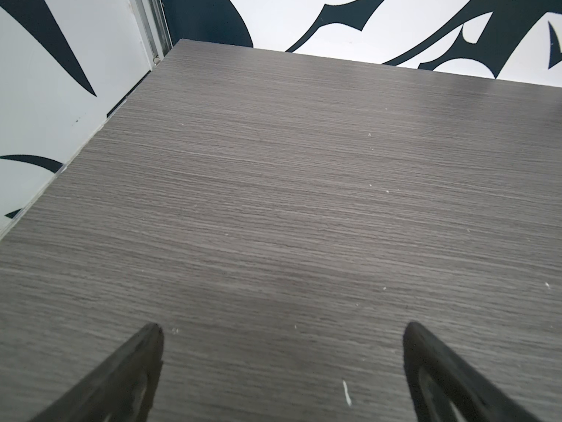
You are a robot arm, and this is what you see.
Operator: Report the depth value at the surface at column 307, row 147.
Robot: 10.4 inches
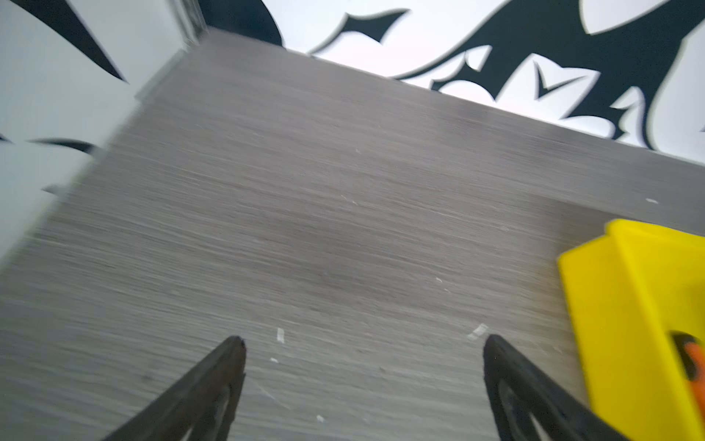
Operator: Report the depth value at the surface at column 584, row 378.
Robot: 9.5 inches
